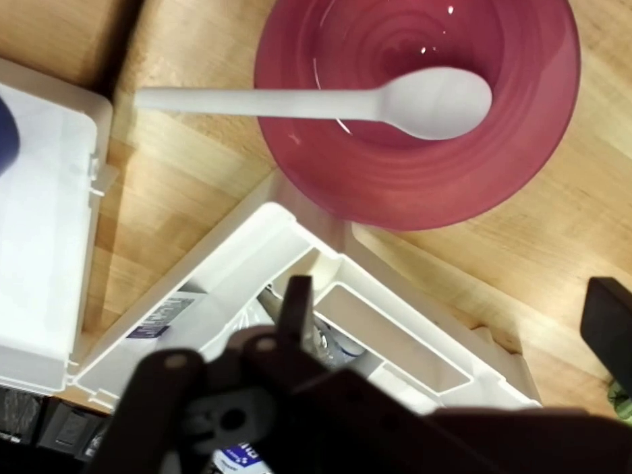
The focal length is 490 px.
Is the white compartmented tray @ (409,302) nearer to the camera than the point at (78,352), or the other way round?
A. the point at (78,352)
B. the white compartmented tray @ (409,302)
B
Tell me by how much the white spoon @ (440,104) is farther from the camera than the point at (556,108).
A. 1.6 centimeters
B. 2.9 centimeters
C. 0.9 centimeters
B
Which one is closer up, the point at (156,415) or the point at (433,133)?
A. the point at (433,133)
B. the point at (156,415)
B
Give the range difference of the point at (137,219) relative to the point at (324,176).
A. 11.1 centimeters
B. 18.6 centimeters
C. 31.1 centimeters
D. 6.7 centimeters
D
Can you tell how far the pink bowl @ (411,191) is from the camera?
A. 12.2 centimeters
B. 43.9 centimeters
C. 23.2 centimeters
C
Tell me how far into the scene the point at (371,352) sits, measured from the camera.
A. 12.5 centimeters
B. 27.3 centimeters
B
